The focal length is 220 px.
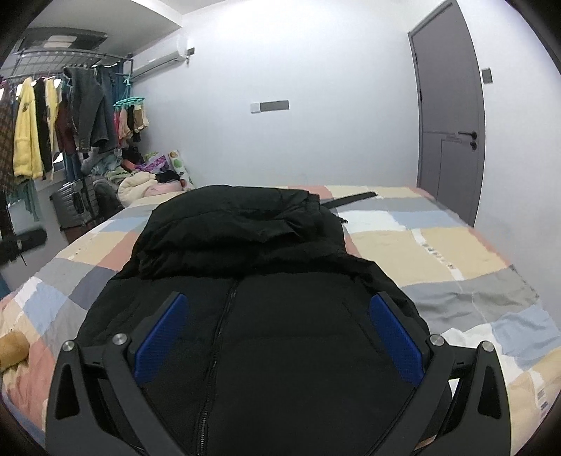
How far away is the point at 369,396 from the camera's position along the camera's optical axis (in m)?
0.140

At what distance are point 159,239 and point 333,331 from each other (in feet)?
1.191

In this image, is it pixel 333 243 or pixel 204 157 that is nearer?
pixel 333 243

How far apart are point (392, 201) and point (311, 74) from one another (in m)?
1.471

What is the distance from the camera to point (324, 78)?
1.511m

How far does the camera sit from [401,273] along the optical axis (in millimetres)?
402

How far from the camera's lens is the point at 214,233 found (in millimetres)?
380

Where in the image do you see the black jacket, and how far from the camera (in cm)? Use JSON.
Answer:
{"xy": [252, 316], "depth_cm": 28.2}

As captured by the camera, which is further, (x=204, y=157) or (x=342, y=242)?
(x=204, y=157)

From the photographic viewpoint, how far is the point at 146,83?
165.8 cm

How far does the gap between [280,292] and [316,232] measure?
0.146 meters

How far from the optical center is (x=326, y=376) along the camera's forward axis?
0.173 metres

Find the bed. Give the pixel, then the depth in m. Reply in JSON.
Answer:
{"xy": [438, 246], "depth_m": 0.468}

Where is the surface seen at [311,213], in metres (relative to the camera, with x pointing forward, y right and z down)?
(0.423, 0.067, -0.037)

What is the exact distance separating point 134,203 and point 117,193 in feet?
2.824

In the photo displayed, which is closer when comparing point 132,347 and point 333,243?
point 132,347

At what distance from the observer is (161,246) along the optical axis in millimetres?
390

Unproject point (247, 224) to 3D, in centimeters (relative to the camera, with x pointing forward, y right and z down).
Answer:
(39.2, -5.6, -1.4)

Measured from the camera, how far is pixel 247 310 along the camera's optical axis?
29.4cm
